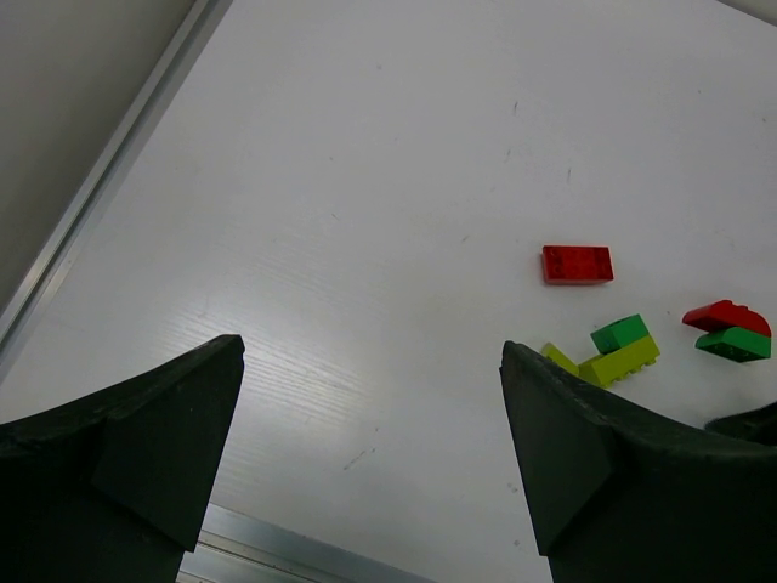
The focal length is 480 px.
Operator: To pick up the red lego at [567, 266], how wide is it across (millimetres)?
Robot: About 33 millimetres.
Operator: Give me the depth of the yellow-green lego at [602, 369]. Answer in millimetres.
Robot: About 384 millimetres.
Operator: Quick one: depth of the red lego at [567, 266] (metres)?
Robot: About 0.418 metres.
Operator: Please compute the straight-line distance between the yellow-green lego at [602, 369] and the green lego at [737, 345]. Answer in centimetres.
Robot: About 13.3 centimetres.
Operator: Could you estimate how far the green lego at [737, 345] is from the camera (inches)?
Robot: About 16.1 inches.
